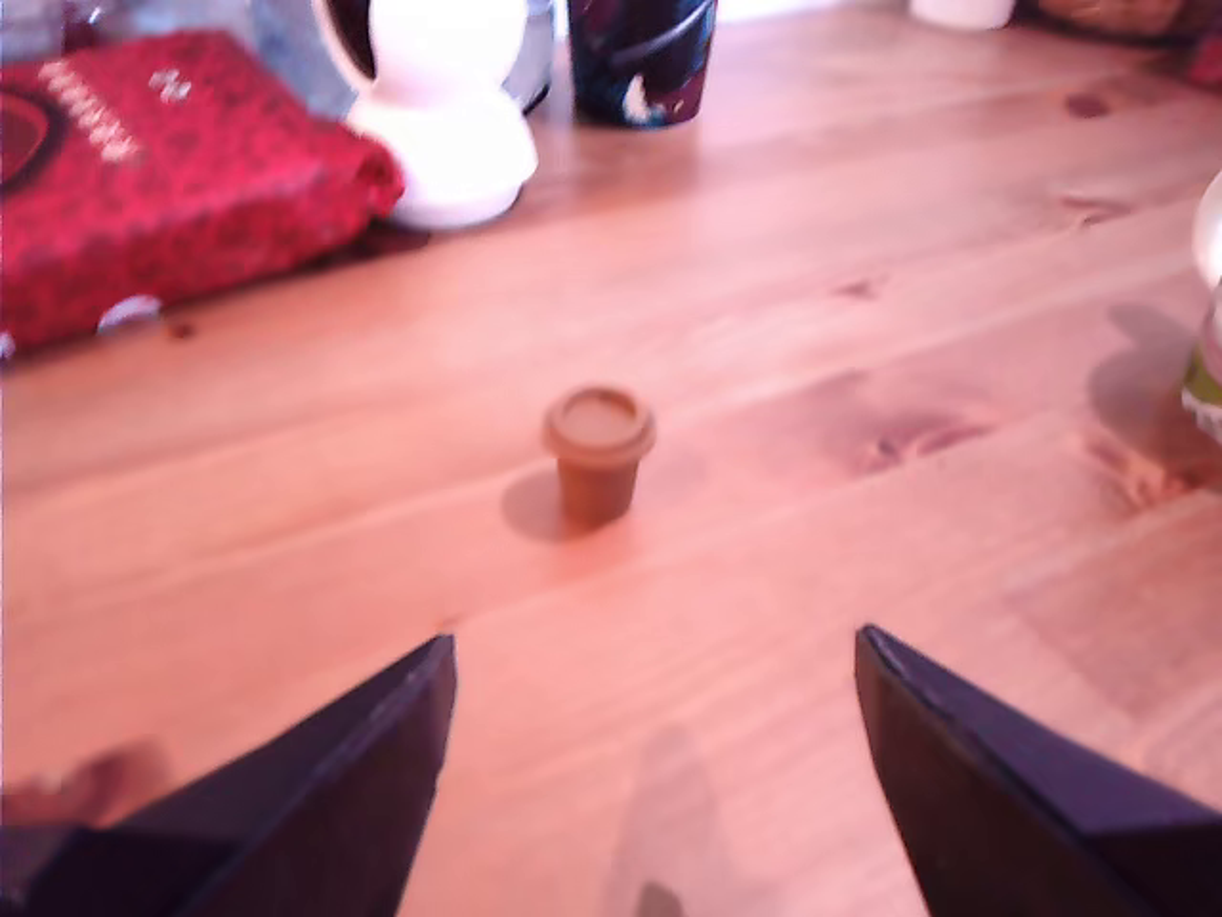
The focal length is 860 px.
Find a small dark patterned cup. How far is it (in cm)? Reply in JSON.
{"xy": [640, 58], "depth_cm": 42.5}
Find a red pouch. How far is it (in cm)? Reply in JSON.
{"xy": [163, 170], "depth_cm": 29.6}
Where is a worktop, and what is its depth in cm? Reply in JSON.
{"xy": [898, 287], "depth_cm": 34.5}
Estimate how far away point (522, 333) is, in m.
0.313
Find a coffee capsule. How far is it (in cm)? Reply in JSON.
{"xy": [596, 451], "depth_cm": 22.2}
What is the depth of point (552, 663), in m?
0.210
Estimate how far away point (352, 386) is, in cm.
28.8
